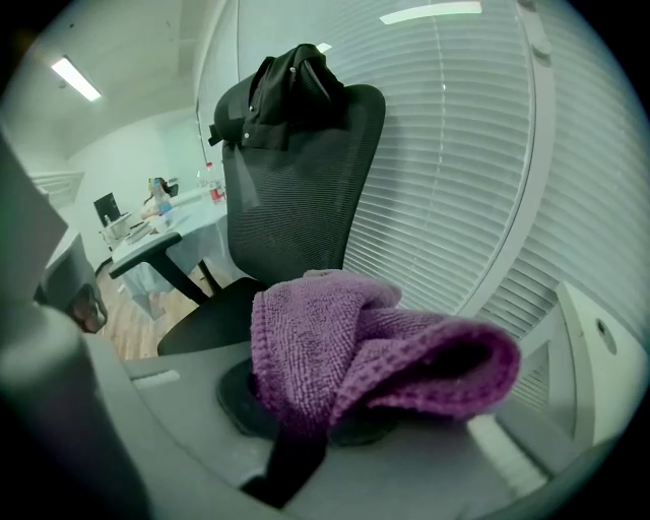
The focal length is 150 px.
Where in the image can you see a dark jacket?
(289, 86)

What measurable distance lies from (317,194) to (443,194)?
259mm

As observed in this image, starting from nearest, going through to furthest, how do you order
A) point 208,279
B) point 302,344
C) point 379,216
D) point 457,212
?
point 302,344 → point 457,212 → point 379,216 → point 208,279

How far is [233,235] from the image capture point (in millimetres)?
492

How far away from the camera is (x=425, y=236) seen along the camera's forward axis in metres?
0.306

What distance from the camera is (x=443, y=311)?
0.324 metres

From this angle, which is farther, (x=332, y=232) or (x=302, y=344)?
(x=332, y=232)

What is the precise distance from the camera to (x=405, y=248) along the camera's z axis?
0.357 m

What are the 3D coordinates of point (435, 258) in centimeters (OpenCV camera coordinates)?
(26.0, 1.1, 30.5)

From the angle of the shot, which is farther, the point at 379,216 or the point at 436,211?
the point at 379,216

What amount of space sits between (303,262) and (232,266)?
0.404m

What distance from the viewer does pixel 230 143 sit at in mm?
401

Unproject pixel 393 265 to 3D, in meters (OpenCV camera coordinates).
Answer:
(0.200, 0.033, 0.404)

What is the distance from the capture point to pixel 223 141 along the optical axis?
1.336 ft

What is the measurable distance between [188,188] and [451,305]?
4.246 meters

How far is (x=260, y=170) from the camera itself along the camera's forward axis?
373mm

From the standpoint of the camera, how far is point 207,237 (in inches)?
20.01

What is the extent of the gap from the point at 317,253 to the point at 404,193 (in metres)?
0.243

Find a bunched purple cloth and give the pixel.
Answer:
(355,346)
